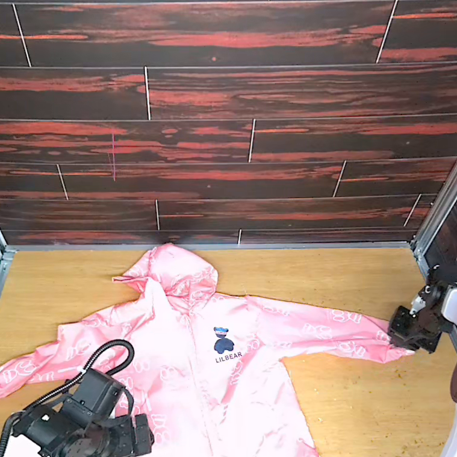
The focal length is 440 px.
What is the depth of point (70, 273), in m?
1.185
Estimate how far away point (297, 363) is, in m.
0.997
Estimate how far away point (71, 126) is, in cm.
96.2
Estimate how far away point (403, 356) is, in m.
0.984
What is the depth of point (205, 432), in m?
0.889
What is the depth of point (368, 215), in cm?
118.0
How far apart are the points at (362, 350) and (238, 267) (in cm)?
37.1
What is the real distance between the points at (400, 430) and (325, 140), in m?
0.642
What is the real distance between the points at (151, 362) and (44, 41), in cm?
67.2
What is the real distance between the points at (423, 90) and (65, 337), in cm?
92.9
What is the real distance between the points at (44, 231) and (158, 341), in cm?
48.3
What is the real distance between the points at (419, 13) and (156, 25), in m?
0.476
